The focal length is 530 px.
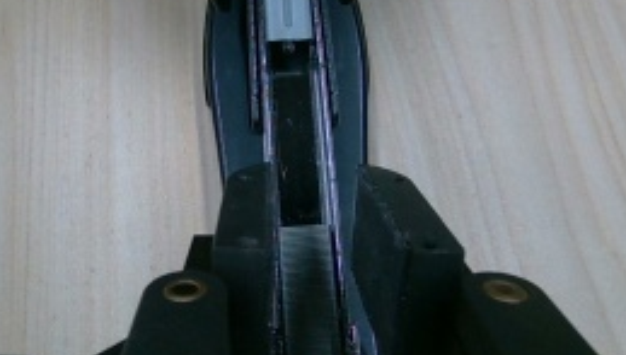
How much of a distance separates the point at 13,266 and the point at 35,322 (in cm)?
1.9

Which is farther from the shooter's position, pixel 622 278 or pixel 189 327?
pixel 622 278

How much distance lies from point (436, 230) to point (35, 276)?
13.1cm

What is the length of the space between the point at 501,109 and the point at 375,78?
4.3 cm

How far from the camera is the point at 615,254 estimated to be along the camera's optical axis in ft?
0.550

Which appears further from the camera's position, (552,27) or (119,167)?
(552,27)

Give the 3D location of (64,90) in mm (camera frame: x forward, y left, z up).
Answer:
(175, 86, 30)

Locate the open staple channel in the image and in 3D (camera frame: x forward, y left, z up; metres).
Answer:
[305, 187], at (0.124, 0.002, -0.002)

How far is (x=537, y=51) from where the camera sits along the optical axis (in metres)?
0.189

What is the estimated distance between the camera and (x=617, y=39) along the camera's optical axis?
192 mm

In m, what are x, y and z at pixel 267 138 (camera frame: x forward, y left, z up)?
(0.136, 0.012, 0.010)

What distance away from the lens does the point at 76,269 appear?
0.514ft

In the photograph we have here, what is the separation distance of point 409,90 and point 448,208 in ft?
0.139

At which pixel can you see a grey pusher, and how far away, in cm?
(286,6), 14.0 cm

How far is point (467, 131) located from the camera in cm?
17.8

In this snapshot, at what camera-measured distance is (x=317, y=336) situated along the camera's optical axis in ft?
0.346

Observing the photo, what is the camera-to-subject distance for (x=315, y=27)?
144 mm

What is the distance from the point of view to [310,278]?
109mm

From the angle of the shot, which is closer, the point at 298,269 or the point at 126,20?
the point at 298,269
